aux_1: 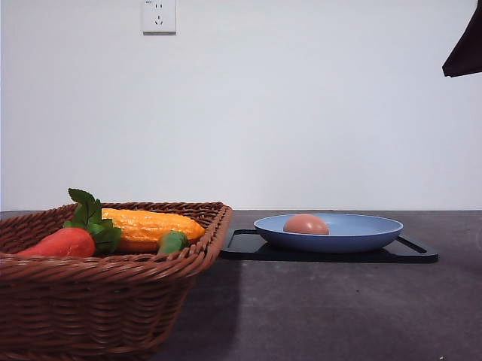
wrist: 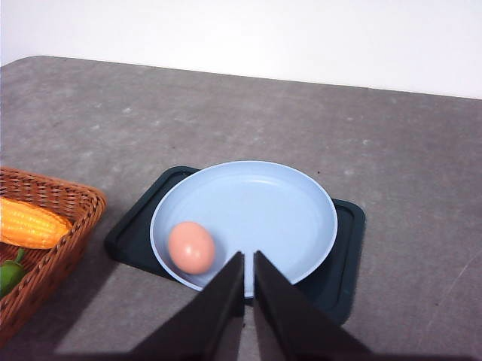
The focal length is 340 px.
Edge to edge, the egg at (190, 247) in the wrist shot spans 4 centimetres.
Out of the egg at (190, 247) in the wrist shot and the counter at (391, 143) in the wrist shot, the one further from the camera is the counter.
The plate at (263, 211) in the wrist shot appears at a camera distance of 40 centimetres.
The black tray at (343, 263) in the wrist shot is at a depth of 35 centimetres.
